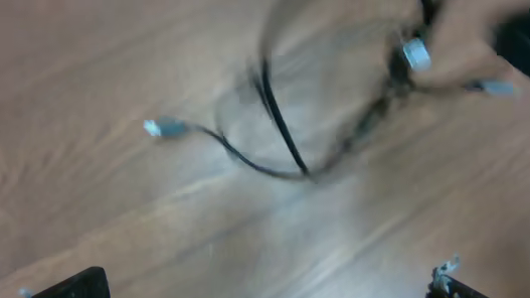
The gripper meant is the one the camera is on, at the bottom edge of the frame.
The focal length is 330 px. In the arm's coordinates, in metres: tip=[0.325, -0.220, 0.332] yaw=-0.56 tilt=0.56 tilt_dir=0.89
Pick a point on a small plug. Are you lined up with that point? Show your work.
Small plug: pixel (156, 127)
Where the gripper would land: (253, 223)
Error right in the picture ~ -0.129 m
Error up in the picture ~ 0.125 m
Picture right, in the arm's axes = (cos(yaw), sin(yaw)) = (cos(-0.56), sin(-0.56)) = (0.847, -0.531)
Picture up, in the arm's axes = (-sin(yaw), cos(yaw)) = (0.531, 0.847)
Move = error right * picture right + error up * picture up = -0.129 * (0.847, -0.531) + 0.125 * (0.531, 0.847) = (-0.043, 0.174) m
Goal = tip + move = (0.325, -0.220) + (-0.043, 0.174) = (0.282, -0.046) m
Distance to move = sqrt((-0.043)**2 + 0.174**2) = 0.179 m
Lined up (within 0.02 m)? 0.179 >= 0.02, so no
